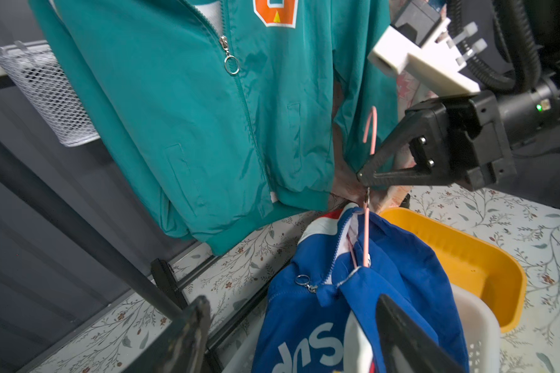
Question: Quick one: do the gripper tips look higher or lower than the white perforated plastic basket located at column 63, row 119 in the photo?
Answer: Lower.

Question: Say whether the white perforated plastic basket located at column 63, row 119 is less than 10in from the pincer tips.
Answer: No.

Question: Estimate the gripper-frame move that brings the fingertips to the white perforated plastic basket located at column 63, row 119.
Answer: 11.8in to the left, 1.5in up, 8.7in forward.

